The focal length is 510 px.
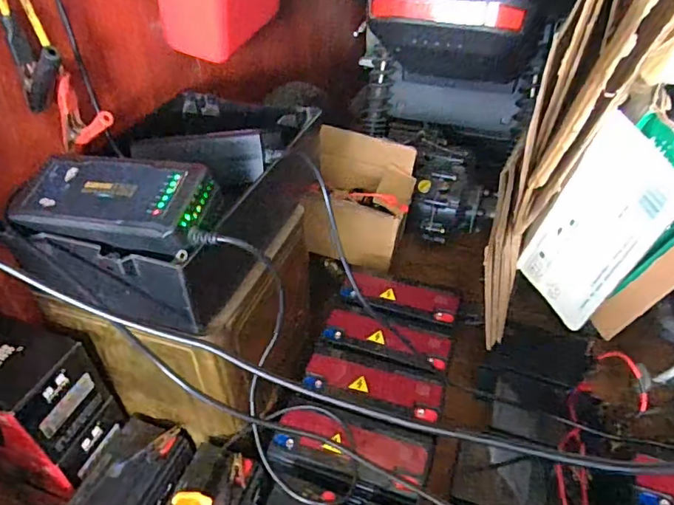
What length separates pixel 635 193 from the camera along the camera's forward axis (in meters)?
0.535

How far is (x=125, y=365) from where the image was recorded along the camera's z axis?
558 millimetres

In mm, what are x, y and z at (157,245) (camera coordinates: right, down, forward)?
(-147, -6, 420)

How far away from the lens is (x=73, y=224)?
0.443 m

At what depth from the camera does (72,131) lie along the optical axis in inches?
21.24

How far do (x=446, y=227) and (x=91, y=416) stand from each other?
0.602 meters

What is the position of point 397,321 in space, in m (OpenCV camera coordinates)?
(0.084, 0.096, 0.712)

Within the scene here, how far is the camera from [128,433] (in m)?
0.598

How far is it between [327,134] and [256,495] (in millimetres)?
549

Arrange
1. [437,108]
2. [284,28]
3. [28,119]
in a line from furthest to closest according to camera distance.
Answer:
1. [284,28]
2. [437,108]
3. [28,119]

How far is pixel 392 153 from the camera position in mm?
824

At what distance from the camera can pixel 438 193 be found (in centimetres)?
86.5

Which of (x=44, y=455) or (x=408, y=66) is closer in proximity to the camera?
(x=44, y=455)

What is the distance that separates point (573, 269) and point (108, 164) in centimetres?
53.8

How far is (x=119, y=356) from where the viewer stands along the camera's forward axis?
0.551m

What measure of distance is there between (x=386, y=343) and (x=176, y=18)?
1.590ft

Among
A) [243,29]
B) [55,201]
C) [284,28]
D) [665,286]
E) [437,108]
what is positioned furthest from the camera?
[284,28]

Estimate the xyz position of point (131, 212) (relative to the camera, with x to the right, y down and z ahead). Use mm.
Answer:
(-175, -34, 437)

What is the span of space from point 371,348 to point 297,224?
19.8 centimetres

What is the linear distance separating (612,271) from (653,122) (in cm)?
16.5

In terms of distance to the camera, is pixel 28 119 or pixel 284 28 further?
pixel 284 28

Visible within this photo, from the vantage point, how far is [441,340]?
2.207 ft

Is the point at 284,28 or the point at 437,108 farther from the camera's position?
the point at 284,28
